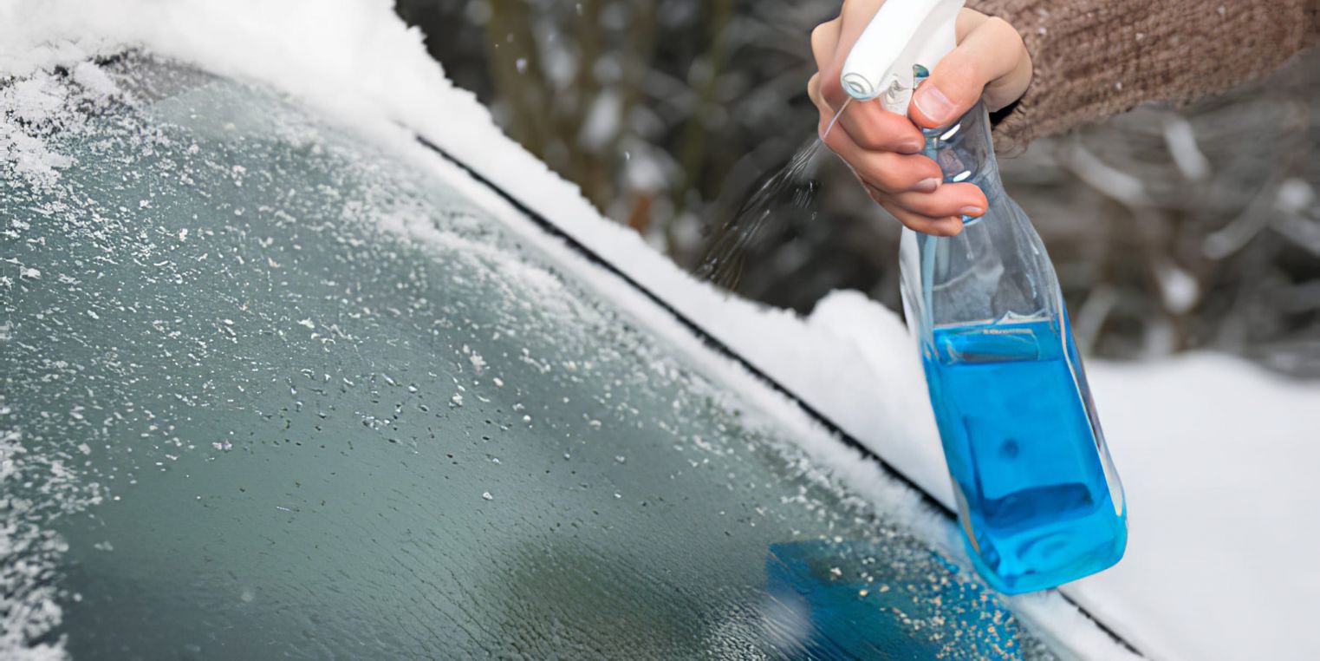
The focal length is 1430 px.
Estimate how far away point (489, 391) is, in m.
0.70
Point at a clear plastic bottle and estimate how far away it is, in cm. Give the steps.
Location: (1007, 388)
Edges: (944, 130), (1055, 585)
Apparent size = √((1055 - 944)² + (585 - 130)²) = 468 px
Physical size ≈ 23.0 cm
Distance = focal length × physical size / apparent size = 1430 × 23.0 / 468 = 70.3 cm
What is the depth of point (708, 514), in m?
0.70
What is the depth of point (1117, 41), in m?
0.91
